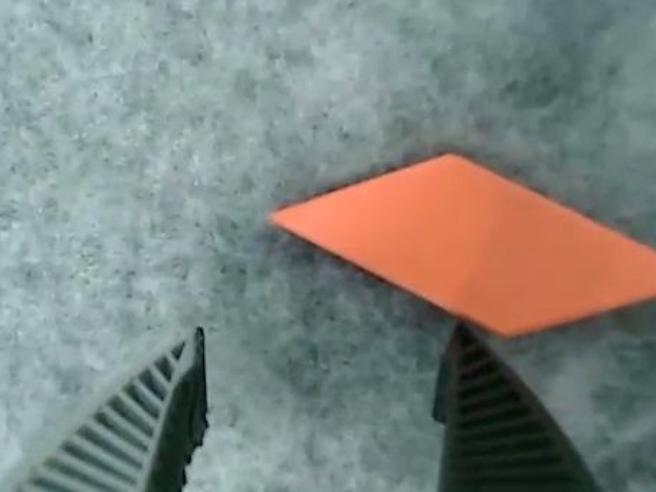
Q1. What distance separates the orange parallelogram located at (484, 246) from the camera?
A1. Looking through the camera, the orange parallelogram located at (484, 246) is about 11.9 centimeters away.

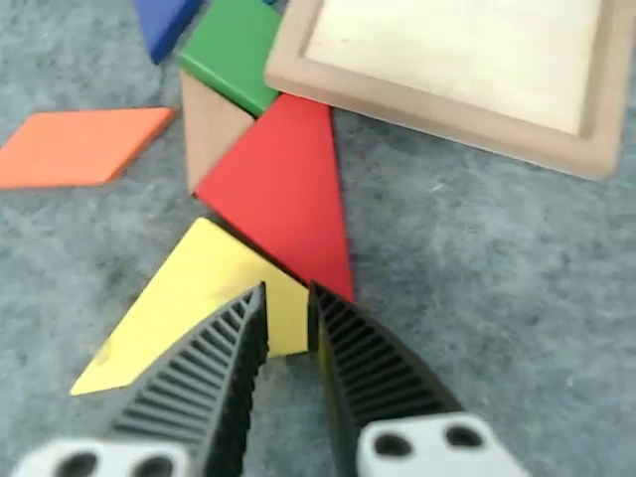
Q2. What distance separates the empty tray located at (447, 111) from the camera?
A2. Looking through the camera, the empty tray located at (447, 111) is about 15.7 centimeters away.

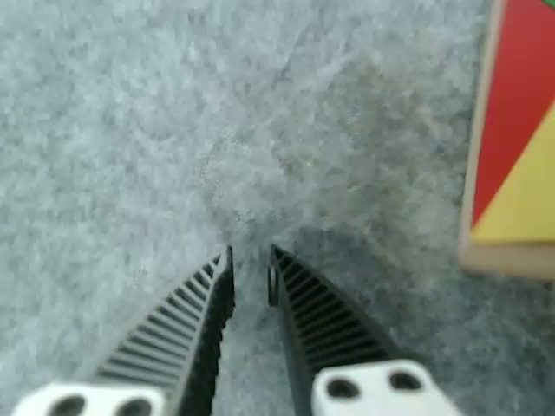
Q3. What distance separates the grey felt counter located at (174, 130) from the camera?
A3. Looking through the camera, the grey felt counter located at (174, 130) is about 16.9 centimeters away.

